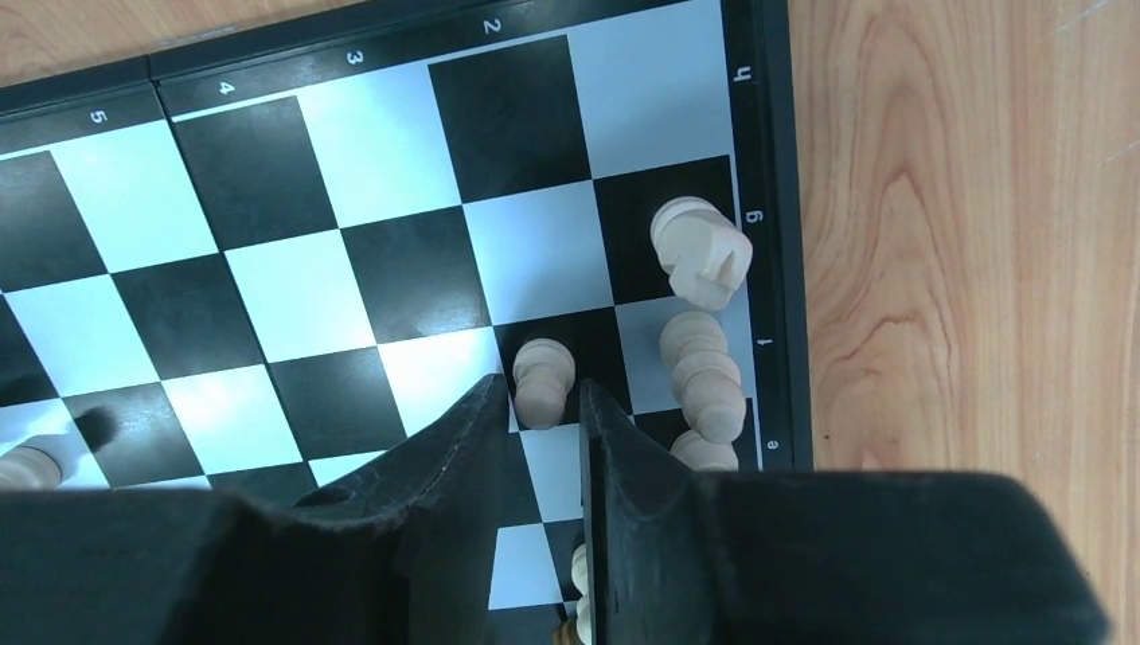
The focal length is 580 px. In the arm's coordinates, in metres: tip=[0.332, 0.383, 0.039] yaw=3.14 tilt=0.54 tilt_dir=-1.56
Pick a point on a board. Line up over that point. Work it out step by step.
Board: pixel (309, 289)
Spot straight below the gripper: (541, 388)
Error right in the image ≈ -0.059 m
Error up in the image ≈ 0.025 m
Image right, in the arm's axes = (cos(yaw), sin(yaw)) = (cos(3.14), sin(3.14)) = (-1.000, 0.002)
Image up, in the arm's axes = (-sin(yaw), cos(yaw)) = (-0.002, -1.000)
Move = error right × image right + error up × image up = -0.059 × (-1.000, 0.002) + 0.025 × (-0.002, -1.000) = (0.059, -0.025) m
New position = tip + move = (0.332, 0.383) + (0.059, -0.025) = (0.391, 0.358) m
Length of the move = √(0.059² + (-0.025)²) = 0.064 m
Lined up before the move (within 0.02 m)? 0.064 ≥ 0.02, so no
